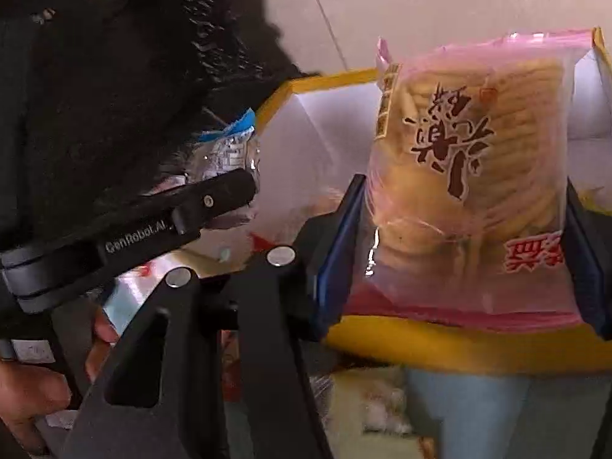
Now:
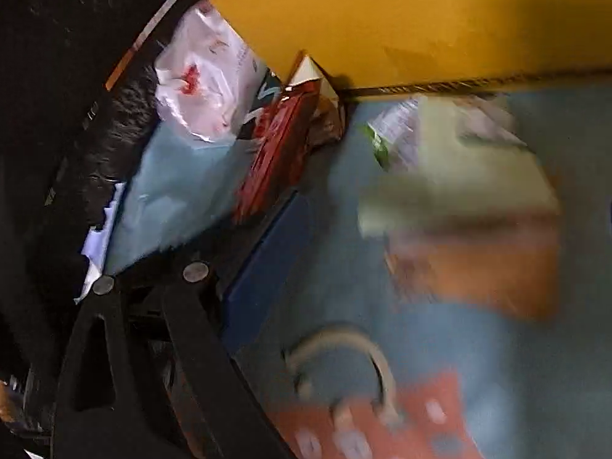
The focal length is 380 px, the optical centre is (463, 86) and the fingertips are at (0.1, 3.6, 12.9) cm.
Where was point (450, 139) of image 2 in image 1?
[355, 430]
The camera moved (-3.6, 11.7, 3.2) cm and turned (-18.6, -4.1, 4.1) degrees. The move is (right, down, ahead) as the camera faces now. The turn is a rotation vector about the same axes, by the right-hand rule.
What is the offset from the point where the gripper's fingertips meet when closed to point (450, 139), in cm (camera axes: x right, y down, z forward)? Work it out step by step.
Same point in image 1: (355, 430)
Lens distortion: too large to triangulate
Depth: about 15.2 cm
Right of the camera = (x - centre x) * depth / focal length = (450 - 463) * 15.2 / 380 = -0.5 cm
Down from the camera = (y - centre y) * depth / focal length = (139 - 86) * 15.2 / 380 = 2.1 cm
From the fingertips = (right, down, depth) - fingertips = (-0.5, 2.1, 15.2) - (0.1, 3.6, 12.9) = (-0.6, -1.5, 2.3) cm
Between the fingers? no
